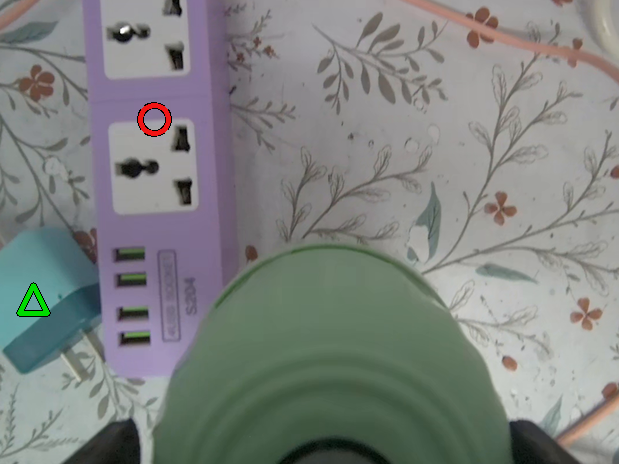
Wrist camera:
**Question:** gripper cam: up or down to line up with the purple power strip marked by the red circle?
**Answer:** up

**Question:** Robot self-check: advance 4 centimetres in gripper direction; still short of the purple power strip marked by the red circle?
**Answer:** yes

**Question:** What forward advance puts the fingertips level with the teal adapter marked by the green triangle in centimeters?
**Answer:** about 6.5 centimetres

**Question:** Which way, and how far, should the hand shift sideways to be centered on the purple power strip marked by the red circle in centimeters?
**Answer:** left 6.6 centimetres

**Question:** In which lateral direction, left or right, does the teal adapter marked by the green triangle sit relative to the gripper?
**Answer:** left

